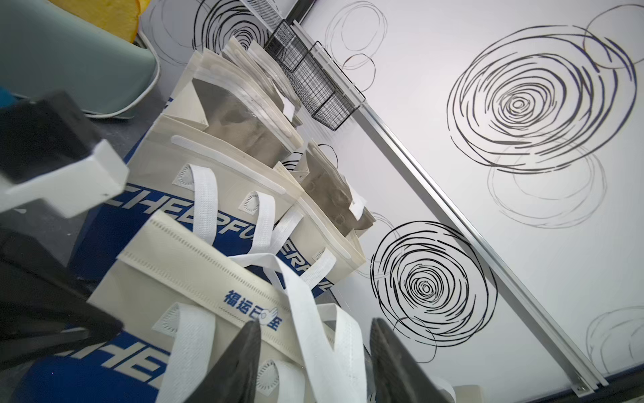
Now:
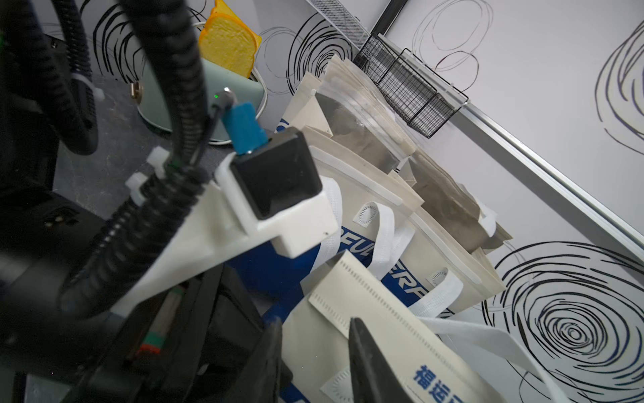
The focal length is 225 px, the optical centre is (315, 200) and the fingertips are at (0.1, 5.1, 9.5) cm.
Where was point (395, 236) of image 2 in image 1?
[281, 221]
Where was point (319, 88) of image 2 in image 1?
[197, 74]
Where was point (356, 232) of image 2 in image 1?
[244, 219]
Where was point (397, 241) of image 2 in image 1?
[284, 226]
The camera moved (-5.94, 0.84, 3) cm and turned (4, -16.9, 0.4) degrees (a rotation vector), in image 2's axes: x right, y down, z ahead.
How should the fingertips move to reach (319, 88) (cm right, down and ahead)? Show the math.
Match in image 1: (197, 74)
Lens distortion: small
Without the rotation = (197, 74) rotated by (-4, 16.9, -0.4) degrees = (274, 105)
Disparity in x = 274 − 319 = -45 px
Pixels from centre = 274 − 315 = -41 px
Depth = (focal length × move right − pixels from centre × move ahead) / disparity = (225 × (-5.94) − (-41) × 3) / (-45) = (-1336.5 − (-123)) / (-45) = -1213.5 / (-45) = 27.0 cm
Right of the camera ≈ 0.5 cm
Down from the camera ≈ -12.6 cm
Offset = (right, down, depth) − fingertips = (0.5, -12.6, 27.0) − (0.1, 5.1, 9.5) = (0.4, -17.7, 17.5) cm
If I closed now, would that point be between the fingertips? no
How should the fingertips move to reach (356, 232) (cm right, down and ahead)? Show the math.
Match in image 1: (244, 219)
Lens distortion: small
Without the rotation = (244, 219) rotated by (-4, 16.9, -0.4) degrees = (313, 234)
Disparity in x = 313 − 356 = -43 px
Pixels from centre = 313 − 315 = -2 px
Depth = (focal length × move right − pixels from centre × move ahead) / disparity = (225 × (-5.94) − (-2) × 3) / (-43) = (-1336.5 − (-6)) / (-43) = -1330.5 / (-43) = 30.9 cm
Right of the camera ≈ 5.7 cm
Down from the camera ≈ 4.1 cm
Offset = (right, down, depth) − fingertips = (5.7, 4.1, 30.9) − (0.1, 5.1, 9.5) = (5.6, -1.0, 21.4) cm
If I closed now, would that point be between the fingertips? no
